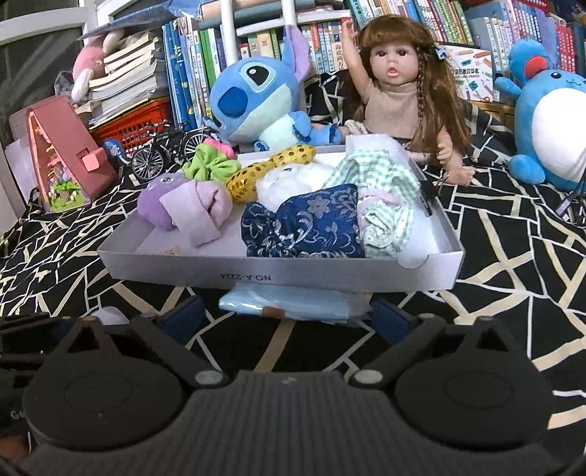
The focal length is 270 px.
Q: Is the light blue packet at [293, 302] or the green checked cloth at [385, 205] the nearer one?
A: The light blue packet.
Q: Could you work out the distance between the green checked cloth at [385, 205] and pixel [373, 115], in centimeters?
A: Approx. 21.5 cm.
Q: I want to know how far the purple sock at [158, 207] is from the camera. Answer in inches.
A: Approx. 10.3 in.
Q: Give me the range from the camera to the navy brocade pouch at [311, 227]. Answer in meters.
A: Approx. 0.186 m.
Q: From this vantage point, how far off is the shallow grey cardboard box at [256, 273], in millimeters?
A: Approx. 180 mm.
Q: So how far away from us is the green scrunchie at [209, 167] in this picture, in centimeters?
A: Approx. 33.0 cm.
